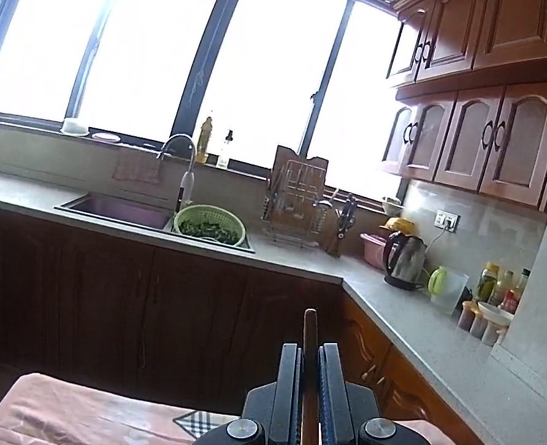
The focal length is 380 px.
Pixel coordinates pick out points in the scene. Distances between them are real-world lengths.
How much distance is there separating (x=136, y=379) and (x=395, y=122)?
1.70 m

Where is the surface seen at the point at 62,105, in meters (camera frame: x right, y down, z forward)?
(-1.180, -0.667, 1.912)

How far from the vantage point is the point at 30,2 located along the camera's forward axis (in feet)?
5.82

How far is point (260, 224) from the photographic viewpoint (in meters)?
1.82

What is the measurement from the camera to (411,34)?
184.8 centimetres

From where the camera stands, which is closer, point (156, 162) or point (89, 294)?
point (89, 294)

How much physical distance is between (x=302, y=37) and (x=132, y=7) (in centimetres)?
97.9

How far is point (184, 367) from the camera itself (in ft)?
4.31

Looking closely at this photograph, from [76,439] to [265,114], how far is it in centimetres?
174.8

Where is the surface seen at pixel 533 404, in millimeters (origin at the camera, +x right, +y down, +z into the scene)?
(599, 414, 699)

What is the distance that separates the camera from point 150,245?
128.4 centimetres

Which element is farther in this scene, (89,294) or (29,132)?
(29,132)

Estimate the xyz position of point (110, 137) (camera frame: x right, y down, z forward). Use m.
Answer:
(-0.858, -0.451, 1.918)

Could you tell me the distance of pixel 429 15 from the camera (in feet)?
5.67

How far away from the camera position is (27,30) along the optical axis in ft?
5.93

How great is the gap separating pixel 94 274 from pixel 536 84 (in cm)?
171.6

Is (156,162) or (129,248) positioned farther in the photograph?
(156,162)

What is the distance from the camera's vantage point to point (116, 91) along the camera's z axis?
1948mm

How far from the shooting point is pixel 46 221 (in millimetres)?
1255

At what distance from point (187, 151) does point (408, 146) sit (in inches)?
43.05

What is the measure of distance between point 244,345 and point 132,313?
16.29 inches
